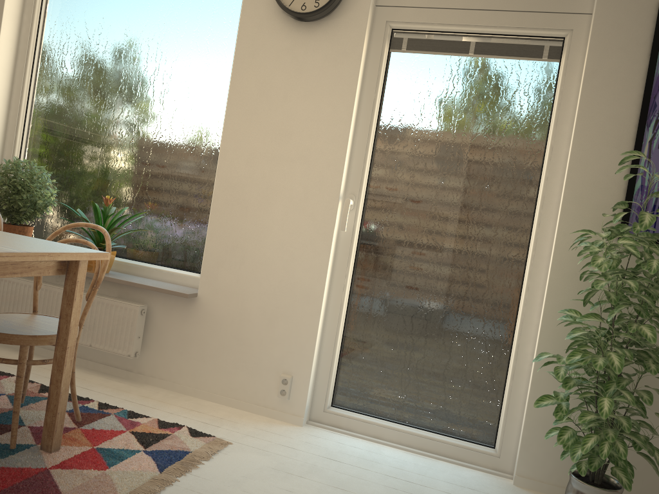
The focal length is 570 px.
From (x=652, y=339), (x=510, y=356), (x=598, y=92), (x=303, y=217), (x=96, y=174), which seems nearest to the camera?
(x=652, y=339)

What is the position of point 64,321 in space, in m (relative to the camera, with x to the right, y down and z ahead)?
(-0.95, 0.28, 2.05)

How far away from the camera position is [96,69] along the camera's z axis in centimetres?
337

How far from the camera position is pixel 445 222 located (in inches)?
106

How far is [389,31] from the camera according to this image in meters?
2.77

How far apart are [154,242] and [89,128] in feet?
2.67

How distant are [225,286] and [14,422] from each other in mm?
1127

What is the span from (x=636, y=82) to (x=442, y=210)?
0.96 metres

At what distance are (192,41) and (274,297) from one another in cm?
152

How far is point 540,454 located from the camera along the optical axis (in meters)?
2.44

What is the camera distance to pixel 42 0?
3491 millimetres

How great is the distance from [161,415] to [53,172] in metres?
1.61

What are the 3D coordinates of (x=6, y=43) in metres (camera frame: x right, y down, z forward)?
(-1.93, -1.19, 3.41)

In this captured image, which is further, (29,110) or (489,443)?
(29,110)

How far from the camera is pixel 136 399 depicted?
2764 millimetres

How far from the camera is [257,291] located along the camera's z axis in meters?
2.84

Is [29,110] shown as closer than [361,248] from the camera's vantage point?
No

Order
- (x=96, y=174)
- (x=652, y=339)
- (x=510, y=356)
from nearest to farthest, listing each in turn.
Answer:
(x=652, y=339) → (x=510, y=356) → (x=96, y=174)

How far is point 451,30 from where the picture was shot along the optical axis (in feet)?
8.83

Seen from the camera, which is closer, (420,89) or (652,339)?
(652,339)

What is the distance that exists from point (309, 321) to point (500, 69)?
149 centimetres

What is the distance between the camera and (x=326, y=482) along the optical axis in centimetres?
220

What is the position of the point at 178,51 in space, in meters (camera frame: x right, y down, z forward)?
(-0.85, -1.08, 3.21)
